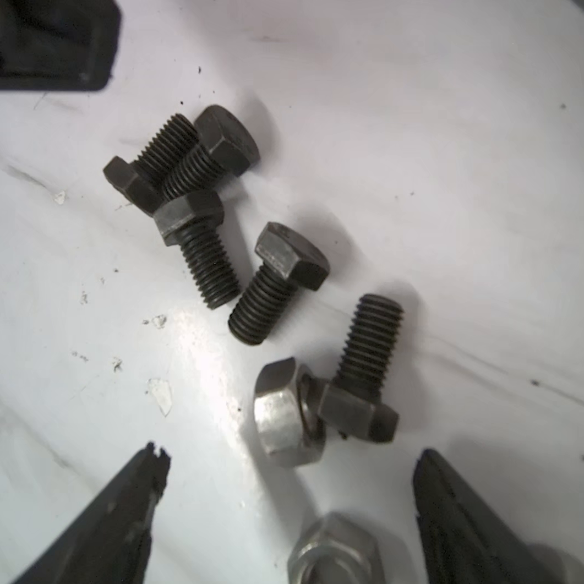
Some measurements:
For alignment with the screws located at x=207, y=258, would you move the gripper left or right?

left

in my own camera frame should I move up or down so I'm pointing straight at the screws located at x=207, y=258

up

How far does the hand need to go straight ahead to be even with the screws located at x=207, y=258 in cm? No need to be exact.

approx. 4 cm

